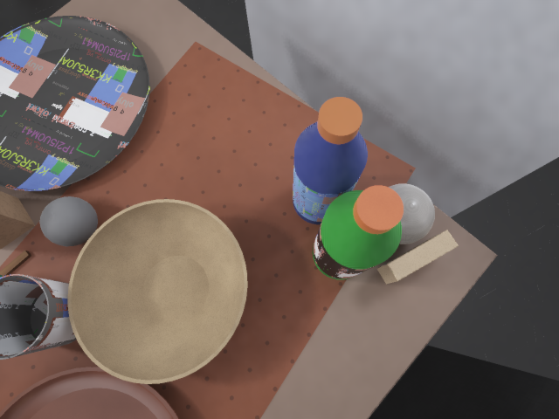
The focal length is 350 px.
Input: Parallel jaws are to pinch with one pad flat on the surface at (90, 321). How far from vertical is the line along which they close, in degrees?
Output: 63
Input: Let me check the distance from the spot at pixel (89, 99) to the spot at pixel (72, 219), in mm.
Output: 187
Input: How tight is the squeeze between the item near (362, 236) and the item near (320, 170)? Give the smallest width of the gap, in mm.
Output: 6
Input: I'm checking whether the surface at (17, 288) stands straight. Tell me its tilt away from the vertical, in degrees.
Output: 3
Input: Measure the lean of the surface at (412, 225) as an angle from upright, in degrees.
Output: 54
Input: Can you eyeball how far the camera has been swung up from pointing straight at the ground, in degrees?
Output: 16
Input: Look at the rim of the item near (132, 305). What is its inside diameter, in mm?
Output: 171
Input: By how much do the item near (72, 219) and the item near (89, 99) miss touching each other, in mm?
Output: 23
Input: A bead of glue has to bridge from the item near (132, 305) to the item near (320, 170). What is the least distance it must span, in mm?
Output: 77
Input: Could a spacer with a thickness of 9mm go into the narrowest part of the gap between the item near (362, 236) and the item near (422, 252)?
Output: yep
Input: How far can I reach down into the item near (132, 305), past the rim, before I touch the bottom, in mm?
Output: 58
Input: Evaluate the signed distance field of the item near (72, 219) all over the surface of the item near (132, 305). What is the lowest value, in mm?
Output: 30
